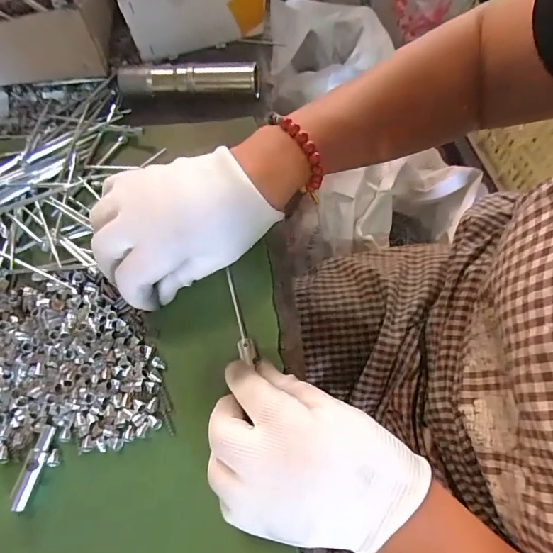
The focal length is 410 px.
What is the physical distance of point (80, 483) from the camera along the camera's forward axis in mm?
262

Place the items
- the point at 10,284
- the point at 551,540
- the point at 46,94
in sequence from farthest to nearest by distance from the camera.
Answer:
the point at 46,94
the point at 10,284
the point at 551,540

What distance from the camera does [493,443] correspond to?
0.843 ft

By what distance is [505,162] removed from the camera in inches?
28.07

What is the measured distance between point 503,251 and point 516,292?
0.038m

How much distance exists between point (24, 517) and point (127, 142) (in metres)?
0.283

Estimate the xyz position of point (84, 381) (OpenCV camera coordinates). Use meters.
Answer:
(-0.132, 0.072, 0.279)

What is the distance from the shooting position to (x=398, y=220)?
2.744 ft

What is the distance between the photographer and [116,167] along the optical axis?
13.30 inches

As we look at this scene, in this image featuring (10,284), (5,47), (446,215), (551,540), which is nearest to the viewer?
(551,540)

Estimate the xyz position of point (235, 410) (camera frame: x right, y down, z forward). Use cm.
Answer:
(-2.4, 7.9, 23.7)

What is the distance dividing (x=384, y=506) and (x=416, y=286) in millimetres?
259

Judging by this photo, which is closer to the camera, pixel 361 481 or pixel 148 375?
pixel 361 481

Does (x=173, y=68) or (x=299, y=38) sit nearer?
(x=173, y=68)

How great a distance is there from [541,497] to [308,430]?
0.117 meters

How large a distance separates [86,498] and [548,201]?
1.051 feet

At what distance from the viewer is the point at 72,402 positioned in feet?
0.899

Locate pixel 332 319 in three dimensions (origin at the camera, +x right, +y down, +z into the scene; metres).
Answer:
(0.058, 0.045, 0.424)

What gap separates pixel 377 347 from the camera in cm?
39.8

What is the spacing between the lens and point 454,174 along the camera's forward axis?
0.677m

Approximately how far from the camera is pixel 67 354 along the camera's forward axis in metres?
0.285

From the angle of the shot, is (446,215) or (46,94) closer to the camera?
(46,94)

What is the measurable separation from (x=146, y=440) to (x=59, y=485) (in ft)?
0.204
